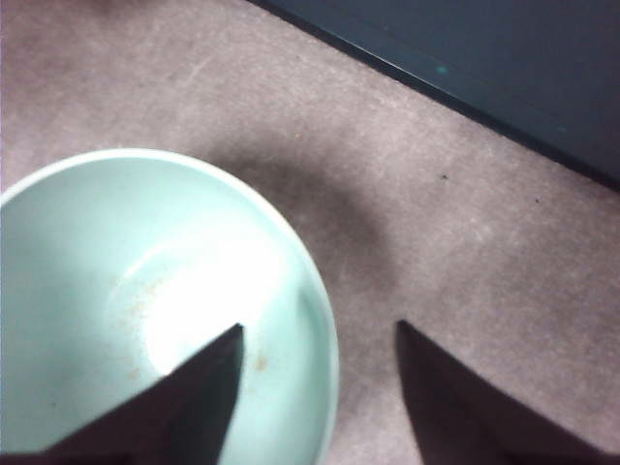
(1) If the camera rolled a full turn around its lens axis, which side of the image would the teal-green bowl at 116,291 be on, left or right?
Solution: left
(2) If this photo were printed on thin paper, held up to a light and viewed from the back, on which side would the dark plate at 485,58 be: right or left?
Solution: left
